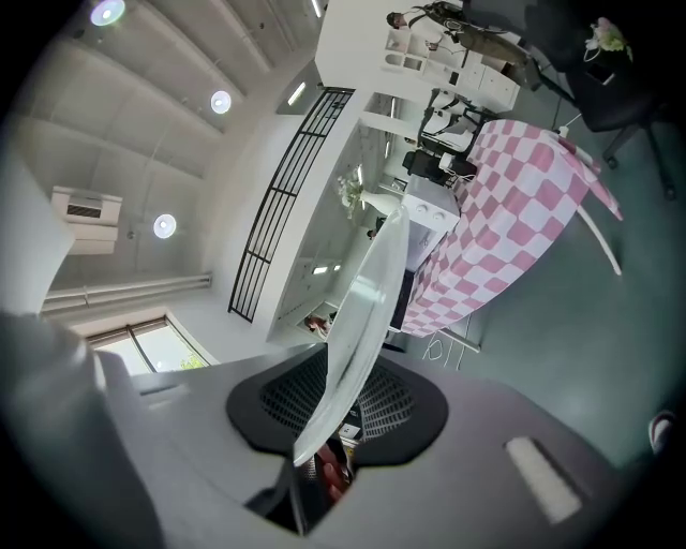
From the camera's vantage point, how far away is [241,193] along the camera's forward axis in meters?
3.173

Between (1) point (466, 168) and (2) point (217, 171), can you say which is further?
(2) point (217, 171)

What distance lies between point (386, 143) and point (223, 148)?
471.8cm

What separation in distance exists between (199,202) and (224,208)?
3.207ft

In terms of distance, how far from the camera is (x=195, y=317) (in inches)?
107.37

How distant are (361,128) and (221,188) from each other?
359.9 centimetres

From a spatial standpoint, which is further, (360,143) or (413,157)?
(360,143)

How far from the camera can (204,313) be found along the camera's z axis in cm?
295.3

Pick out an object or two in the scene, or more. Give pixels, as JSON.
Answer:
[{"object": "plate", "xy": [359, 332]}]

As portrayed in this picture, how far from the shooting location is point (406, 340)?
7.594ft

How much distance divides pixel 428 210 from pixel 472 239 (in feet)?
0.717

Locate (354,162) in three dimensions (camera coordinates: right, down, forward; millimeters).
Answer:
(263, -2590, 3498)

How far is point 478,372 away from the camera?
2.634 ft

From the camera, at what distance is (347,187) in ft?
2.534

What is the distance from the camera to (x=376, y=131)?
344.7 centimetres

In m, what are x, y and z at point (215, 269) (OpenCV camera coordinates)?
(-3.151, 0.002, 3.410)

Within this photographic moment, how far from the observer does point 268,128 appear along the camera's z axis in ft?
9.748

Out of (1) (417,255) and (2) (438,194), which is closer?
(2) (438,194)
